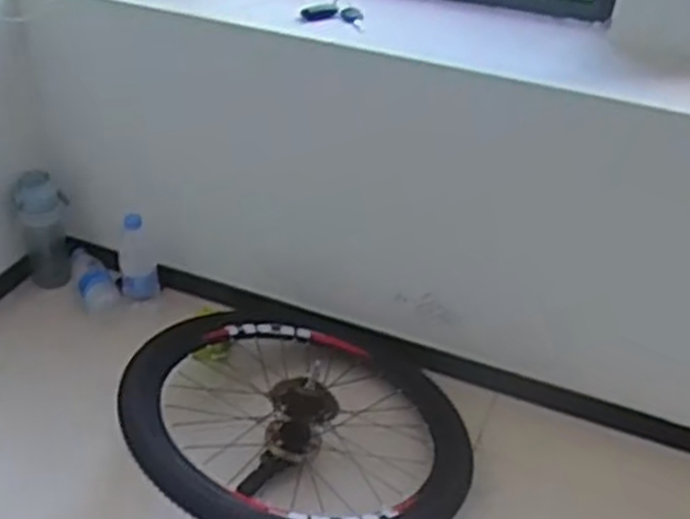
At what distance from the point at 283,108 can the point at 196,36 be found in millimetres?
176

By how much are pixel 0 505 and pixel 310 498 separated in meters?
0.445

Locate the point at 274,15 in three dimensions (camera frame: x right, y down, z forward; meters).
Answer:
(-0.107, -0.370, 1.299)

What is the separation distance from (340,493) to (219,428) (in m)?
0.204

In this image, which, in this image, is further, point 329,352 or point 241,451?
point 329,352

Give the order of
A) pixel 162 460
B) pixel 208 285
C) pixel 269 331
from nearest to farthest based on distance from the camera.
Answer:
pixel 162 460
pixel 269 331
pixel 208 285

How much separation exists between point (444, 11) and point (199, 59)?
38.8 centimetres

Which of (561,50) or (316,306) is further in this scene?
(316,306)

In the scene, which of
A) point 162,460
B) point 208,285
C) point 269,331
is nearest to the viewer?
point 162,460

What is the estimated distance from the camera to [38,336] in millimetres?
1457

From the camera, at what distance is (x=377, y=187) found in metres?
1.429

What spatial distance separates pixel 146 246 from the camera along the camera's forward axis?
1.520 m

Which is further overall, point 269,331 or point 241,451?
point 269,331

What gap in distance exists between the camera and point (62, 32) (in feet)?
4.352

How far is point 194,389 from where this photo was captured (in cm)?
129.5

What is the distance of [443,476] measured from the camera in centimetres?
119.4

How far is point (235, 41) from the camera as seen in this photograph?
133.6cm

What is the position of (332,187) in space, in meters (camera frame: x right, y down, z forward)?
(-0.021, -0.120, 1.434)

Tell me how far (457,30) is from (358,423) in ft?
1.988

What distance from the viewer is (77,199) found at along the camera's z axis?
1.501 m

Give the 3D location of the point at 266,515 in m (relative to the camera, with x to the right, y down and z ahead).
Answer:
(-0.098, 0.321, 1.066)

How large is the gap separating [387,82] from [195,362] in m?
0.546

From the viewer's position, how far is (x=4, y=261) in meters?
1.470
